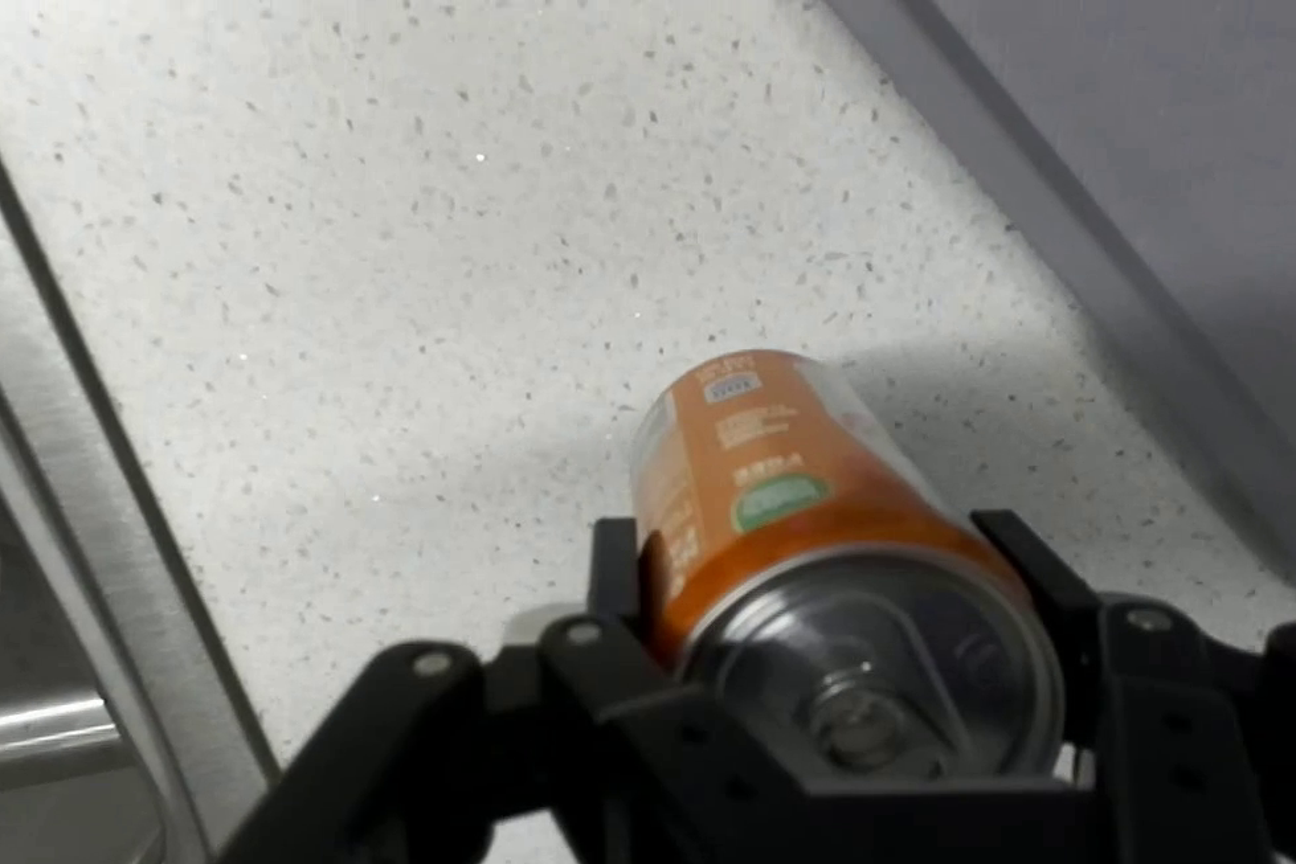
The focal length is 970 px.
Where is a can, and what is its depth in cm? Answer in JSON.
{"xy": [839, 606], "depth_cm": 13.1}
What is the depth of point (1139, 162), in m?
0.248
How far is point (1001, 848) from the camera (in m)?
0.085
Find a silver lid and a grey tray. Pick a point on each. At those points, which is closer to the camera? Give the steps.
Silver lid: pixel (869, 656), depth ≈ 13.1 cm
Grey tray: pixel (1210, 147), depth ≈ 24.6 cm
Compare the depths: 13.1 < 24.6
Closer: silver lid
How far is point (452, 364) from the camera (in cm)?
27.6
